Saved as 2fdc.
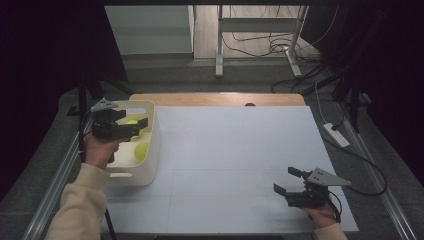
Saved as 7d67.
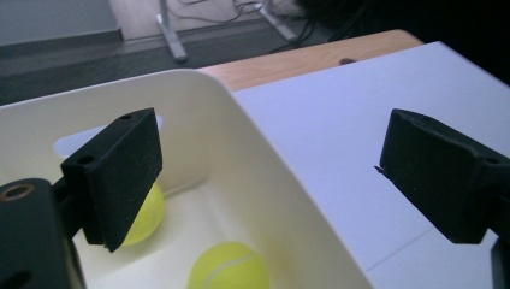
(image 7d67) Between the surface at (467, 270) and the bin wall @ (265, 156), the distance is 28 cm.
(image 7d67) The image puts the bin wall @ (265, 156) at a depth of 18 cm.
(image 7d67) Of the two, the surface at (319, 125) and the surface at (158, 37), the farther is the surface at (158, 37).
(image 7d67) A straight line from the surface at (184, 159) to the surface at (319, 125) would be 21 cm long.
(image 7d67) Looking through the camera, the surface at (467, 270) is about 28 cm away.
